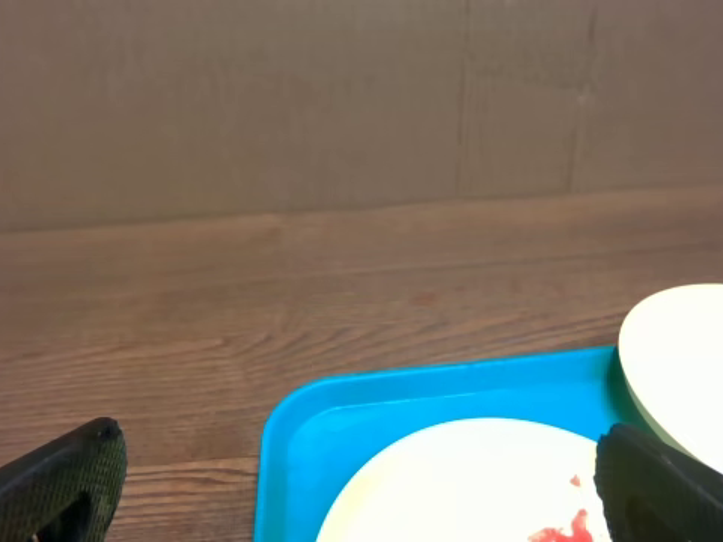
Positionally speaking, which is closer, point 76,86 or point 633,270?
point 633,270

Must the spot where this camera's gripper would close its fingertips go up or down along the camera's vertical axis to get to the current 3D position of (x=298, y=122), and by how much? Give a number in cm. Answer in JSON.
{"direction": "up", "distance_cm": 20.7}

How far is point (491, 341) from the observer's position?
38.2 centimetres

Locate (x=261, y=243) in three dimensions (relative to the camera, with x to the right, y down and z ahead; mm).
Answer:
(-112, -31, 547)

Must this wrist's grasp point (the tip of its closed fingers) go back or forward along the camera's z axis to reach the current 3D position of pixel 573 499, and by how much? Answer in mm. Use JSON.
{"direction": "forward", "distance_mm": 162}

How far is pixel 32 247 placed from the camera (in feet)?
1.853

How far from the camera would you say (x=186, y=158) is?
0.582 meters

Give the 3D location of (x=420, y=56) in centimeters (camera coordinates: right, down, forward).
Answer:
(6.6, -23.9, 54.4)

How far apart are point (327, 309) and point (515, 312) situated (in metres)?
0.161

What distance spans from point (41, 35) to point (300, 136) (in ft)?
0.944

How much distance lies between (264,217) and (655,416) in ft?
1.519

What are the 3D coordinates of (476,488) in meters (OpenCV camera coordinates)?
(0.063, 0.119, 0.265)

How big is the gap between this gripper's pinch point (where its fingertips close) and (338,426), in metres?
0.227

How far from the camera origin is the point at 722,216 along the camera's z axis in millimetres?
547

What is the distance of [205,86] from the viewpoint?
544 mm

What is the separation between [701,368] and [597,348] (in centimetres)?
6.7

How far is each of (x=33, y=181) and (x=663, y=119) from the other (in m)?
0.771

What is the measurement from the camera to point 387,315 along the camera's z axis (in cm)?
41.6

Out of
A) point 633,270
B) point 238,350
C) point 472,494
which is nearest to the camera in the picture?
point 472,494

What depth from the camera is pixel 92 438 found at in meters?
0.084

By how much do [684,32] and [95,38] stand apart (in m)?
0.650

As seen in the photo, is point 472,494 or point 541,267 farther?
point 541,267

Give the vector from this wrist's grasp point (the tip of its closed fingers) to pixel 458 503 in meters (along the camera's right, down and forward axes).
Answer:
(0.052, 0.090, 0.163)

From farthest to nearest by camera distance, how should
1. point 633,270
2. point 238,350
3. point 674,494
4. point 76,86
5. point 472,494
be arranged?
1. point 76,86
2. point 633,270
3. point 238,350
4. point 472,494
5. point 674,494

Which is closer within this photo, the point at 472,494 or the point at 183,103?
the point at 472,494

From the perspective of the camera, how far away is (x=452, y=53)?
1.785ft

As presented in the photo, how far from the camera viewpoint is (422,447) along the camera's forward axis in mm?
270
